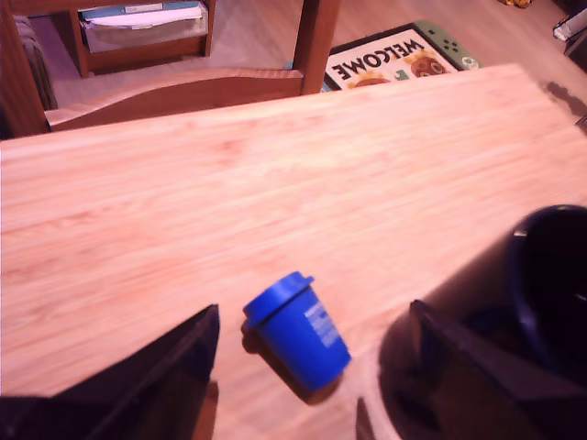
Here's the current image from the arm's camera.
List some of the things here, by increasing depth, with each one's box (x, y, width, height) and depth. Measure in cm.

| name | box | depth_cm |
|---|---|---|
| blue cup with lid | [244, 271, 107, 122] | 16.6 |
| wooden chair | [0, 0, 340, 137] | 35.0 |
| wooden shelf | [69, 0, 147, 78] | 114.9 |
| welcome doormat | [324, 21, 158, 70] | 167.1 |

